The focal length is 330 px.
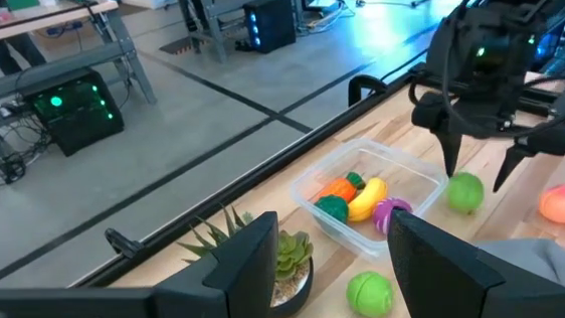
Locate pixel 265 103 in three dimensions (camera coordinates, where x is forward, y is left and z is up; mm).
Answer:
(2651, 129, 448)

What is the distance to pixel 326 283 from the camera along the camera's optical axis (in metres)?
0.41

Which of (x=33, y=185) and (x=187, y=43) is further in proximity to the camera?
(x=187, y=43)

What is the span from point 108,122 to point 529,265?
2.75 metres

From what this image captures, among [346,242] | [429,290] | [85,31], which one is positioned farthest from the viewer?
[85,31]

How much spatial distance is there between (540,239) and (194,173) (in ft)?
6.17

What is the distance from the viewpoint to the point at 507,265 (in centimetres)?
6.4

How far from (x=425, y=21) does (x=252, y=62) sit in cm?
204.4

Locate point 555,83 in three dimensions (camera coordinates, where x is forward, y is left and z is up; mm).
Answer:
(680, -600, 167)

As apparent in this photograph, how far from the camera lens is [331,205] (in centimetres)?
44.6

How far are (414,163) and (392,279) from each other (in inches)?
6.76

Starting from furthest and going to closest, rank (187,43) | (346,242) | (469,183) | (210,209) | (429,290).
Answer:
(187,43), (210,209), (469,183), (346,242), (429,290)

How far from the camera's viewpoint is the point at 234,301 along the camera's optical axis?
6.2cm

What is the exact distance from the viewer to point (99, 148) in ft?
8.13

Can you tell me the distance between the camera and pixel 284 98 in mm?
2687

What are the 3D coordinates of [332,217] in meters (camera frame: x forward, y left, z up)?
(0.412, -0.064, -0.075)

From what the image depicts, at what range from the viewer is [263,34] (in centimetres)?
343.4

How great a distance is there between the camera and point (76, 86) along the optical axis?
7.618ft

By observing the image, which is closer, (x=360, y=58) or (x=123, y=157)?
(x=123, y=157)

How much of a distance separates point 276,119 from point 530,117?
189.5 centimetres

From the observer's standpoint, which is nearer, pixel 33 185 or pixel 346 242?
pixel 346 242

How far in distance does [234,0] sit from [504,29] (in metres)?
3.32

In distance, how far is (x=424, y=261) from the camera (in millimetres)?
77
